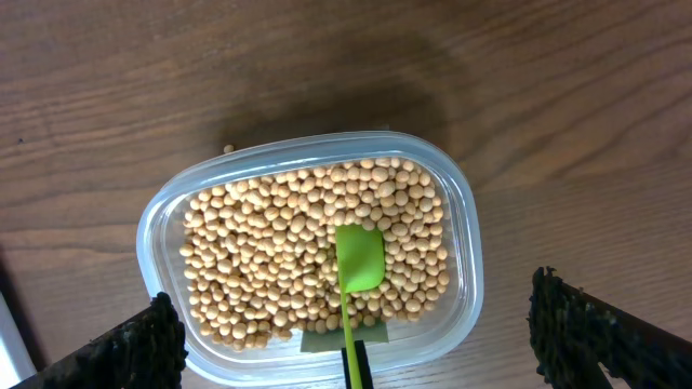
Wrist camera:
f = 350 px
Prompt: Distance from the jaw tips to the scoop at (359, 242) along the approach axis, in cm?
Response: 7.7 cm.

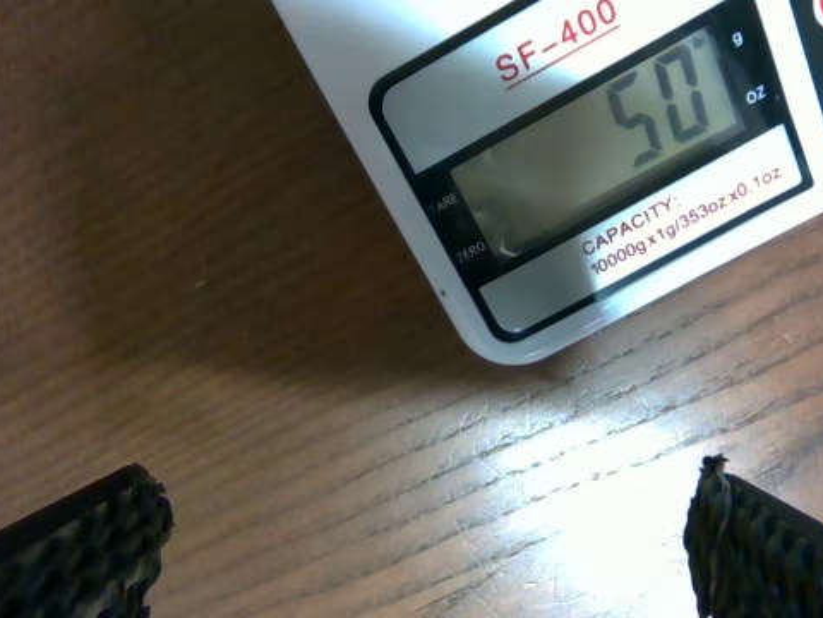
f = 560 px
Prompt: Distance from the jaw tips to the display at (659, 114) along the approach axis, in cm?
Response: 3.6 cm.

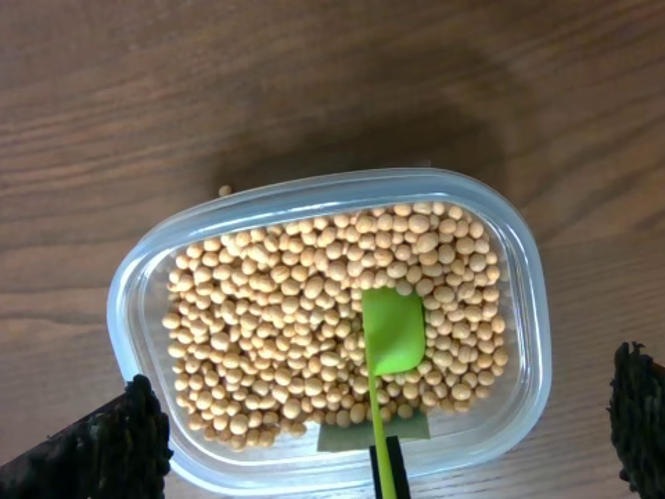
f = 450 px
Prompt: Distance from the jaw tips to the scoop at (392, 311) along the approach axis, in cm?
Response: 7.7 cm.

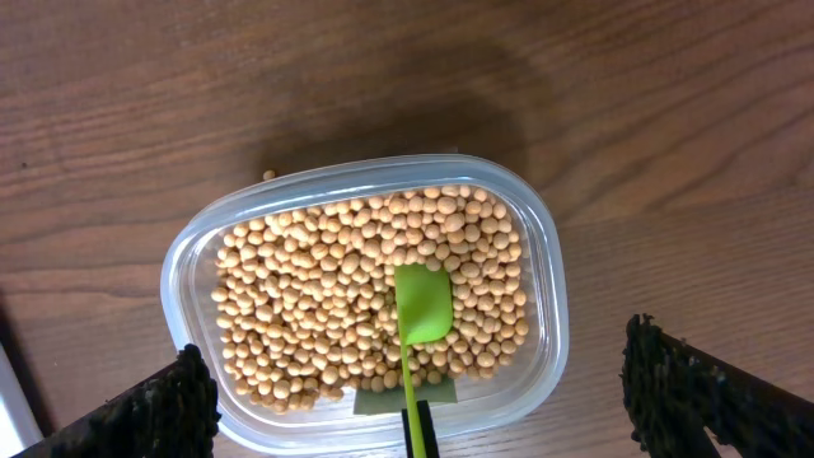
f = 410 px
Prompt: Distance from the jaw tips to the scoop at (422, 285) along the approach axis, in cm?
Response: 7.7 cm.

